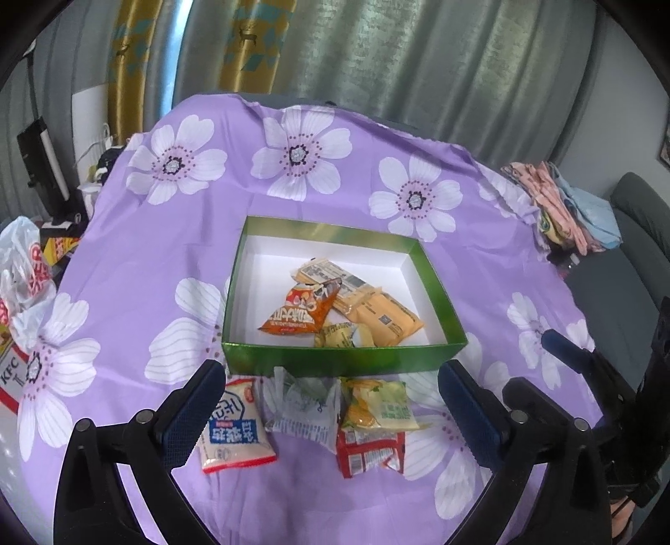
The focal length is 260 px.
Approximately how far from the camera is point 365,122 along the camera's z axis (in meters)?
0.48

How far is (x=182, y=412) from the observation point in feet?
0.22

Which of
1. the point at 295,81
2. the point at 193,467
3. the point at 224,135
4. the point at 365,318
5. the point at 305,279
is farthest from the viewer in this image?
the point at 295,81

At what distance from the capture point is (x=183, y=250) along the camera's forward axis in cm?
33.1

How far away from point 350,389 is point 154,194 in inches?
19.65

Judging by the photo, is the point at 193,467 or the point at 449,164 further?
the point at 449,164

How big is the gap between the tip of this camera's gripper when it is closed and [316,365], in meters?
0.13

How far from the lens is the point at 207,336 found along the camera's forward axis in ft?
0.89

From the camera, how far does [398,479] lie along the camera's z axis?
205 mm

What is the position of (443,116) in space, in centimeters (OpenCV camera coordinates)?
(45.4, -69.7, 82.0)

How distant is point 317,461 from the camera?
0.681 feet

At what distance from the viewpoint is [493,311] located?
1.411ft

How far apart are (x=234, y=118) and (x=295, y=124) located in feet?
0.46

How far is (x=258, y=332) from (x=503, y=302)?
47.5 centimetres

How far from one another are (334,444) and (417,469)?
0.333 ft

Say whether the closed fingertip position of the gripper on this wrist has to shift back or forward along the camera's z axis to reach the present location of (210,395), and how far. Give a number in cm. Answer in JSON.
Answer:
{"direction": "back", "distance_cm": 4.2}

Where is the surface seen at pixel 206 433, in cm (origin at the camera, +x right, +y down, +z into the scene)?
(-11.6, 13.5, 18.9)

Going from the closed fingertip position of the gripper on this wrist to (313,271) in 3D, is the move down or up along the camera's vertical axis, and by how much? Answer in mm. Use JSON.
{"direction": "up", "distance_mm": 56}

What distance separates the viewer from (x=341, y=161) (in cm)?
52.5

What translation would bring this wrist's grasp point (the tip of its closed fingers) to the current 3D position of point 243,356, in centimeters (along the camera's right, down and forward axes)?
(-8.1, 3.0, 9.0)

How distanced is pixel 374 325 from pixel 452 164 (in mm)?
477

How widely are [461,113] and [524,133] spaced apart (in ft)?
1.27

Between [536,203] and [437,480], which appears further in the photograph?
[536,203]

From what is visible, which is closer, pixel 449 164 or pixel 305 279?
pixel 305 279

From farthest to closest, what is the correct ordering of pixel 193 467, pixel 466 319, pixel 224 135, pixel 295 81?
1. pixel 295 81
2. pixel 224 135
3. pixel 466 319
4. pixel 193 467

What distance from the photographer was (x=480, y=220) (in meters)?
0.57

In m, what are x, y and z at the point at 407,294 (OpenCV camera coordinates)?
(0.121, 0.013, 0.406)
